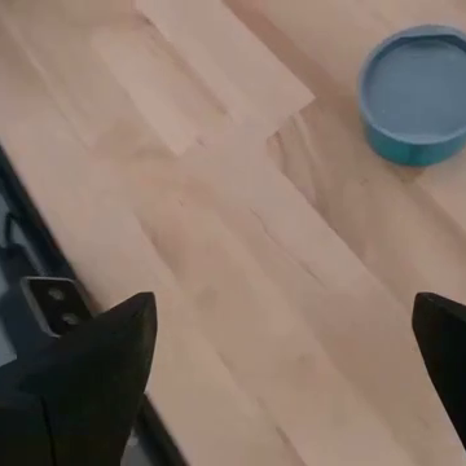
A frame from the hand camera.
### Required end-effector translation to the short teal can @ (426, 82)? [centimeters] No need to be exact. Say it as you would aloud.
Eight centimetres to the right / five centimetres up / thirteen centimetres forward.

